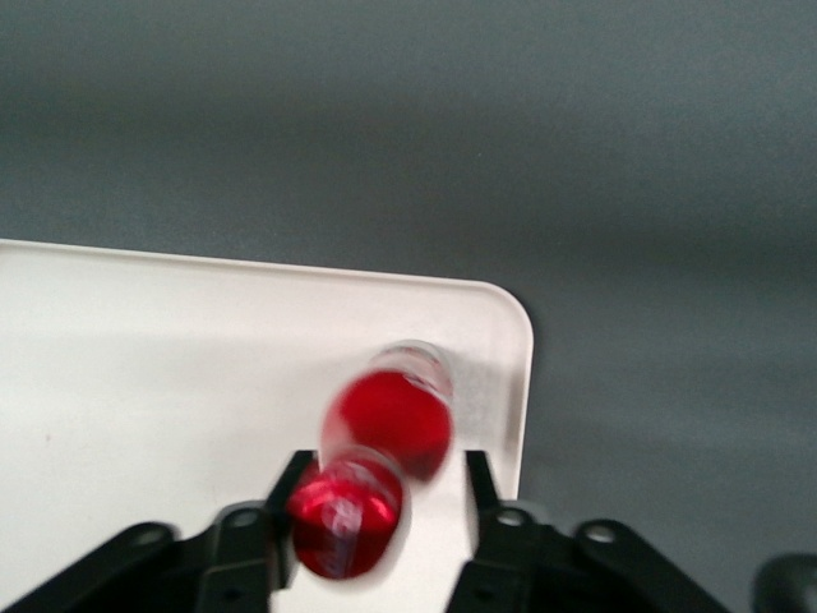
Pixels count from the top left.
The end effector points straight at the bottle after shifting 0.1 centimetres to the right and 1.3 centimetres up.
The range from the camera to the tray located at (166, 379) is 30.9 centimetres.
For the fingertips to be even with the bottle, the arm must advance 0.8 centimetres.
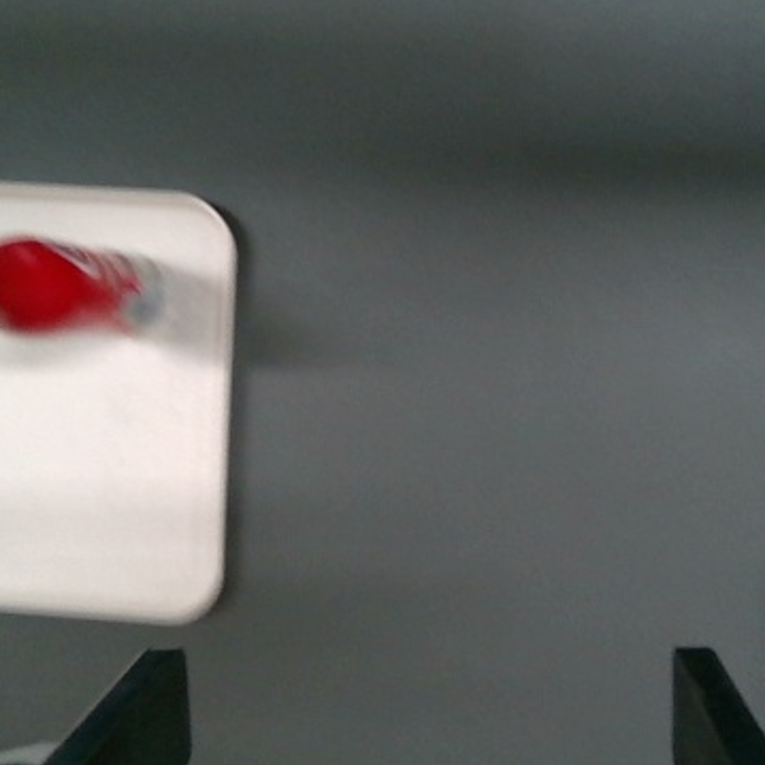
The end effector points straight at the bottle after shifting 20.0 centimetres to the left and 7.0 centimetres up.
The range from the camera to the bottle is 38.4 centimetres.
